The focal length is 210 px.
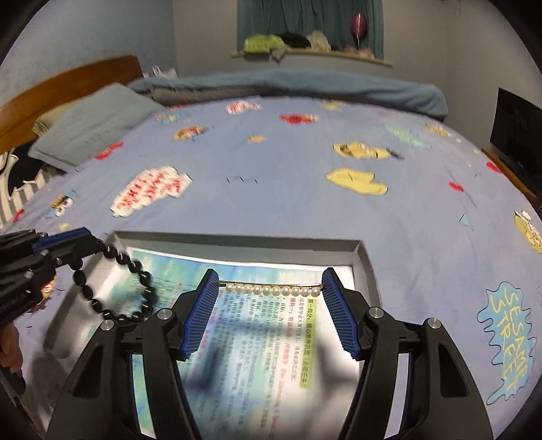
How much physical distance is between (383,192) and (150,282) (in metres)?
0.328

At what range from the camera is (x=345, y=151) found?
0.394 meters

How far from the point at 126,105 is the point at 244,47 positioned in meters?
1.422

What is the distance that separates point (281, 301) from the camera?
16.9 cm

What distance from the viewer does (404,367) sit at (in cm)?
10.6

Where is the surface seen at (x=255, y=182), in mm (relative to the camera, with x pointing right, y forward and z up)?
(-19, 320, 61)

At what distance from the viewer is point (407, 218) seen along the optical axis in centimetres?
23.0

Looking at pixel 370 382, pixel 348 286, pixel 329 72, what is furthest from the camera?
pixel 329 72

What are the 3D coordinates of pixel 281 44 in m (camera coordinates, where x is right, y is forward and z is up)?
(0.131, 1.453, 1.692)

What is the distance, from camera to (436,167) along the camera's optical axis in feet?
1.103

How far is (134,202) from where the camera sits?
1.016ft

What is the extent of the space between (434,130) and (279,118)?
23.56 inches

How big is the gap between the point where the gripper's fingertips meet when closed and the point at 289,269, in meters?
0.067

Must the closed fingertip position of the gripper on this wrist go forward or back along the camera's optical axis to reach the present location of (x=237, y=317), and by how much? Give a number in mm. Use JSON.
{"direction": "forward", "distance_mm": 33}

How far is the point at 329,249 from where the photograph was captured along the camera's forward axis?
0.586 ft

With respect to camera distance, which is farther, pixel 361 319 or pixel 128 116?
pixel 128 116

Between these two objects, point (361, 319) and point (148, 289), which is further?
point (148, 289)

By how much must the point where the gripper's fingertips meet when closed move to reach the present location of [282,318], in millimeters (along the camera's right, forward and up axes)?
(11, 29, -42)

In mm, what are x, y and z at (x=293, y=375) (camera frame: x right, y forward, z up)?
(18, 120, -111)

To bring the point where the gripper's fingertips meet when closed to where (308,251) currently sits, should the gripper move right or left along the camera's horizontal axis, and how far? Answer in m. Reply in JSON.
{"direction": "right", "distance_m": 0.035}

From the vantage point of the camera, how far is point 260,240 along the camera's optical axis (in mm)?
186

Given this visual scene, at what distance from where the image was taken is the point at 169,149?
0.482m

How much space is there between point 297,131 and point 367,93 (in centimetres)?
60.2

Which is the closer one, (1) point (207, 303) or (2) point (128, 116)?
(1) point (207, 303)

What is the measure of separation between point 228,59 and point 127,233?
2212 mm

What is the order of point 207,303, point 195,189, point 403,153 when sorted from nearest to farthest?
point 207,303, point 195,189, point 403,153

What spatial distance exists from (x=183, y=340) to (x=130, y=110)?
1.125 metres
